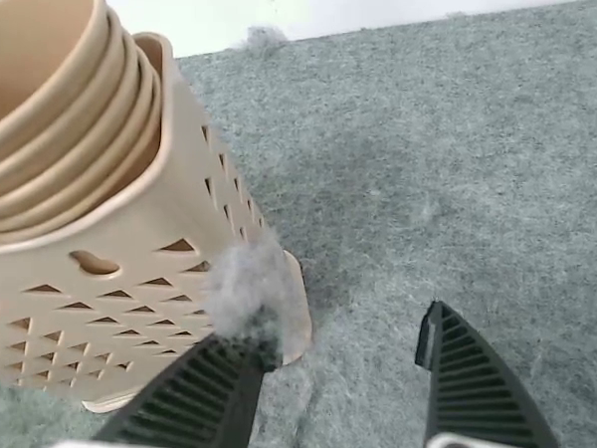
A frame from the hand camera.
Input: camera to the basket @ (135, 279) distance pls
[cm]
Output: about 14.6 centimeters
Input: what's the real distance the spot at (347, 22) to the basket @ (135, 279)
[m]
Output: about 0.305 meters
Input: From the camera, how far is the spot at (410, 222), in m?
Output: about 0.269 meters
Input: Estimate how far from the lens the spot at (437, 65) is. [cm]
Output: about 32.9 centimeters
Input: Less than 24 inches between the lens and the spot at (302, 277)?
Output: yes
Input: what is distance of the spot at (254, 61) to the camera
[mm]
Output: about 392 millimeters
